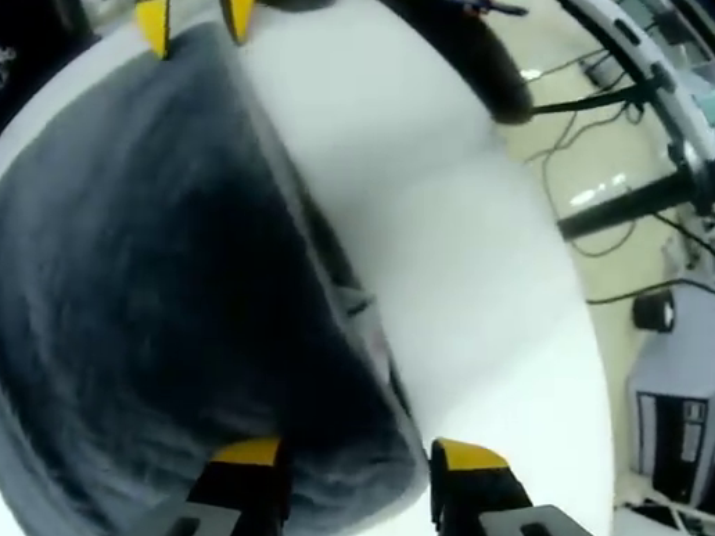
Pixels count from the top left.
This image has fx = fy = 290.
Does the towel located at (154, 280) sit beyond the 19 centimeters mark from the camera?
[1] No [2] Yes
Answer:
[1]
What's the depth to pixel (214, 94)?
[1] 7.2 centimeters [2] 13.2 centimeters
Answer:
[2]
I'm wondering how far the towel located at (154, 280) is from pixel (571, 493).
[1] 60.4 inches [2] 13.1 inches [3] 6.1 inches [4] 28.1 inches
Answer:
[2]
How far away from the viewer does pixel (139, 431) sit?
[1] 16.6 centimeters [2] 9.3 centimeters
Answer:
[2]
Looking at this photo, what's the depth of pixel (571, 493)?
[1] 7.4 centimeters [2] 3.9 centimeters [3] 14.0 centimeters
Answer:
[3]
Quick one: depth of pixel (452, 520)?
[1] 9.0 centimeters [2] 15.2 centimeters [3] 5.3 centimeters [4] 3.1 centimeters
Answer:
[3]
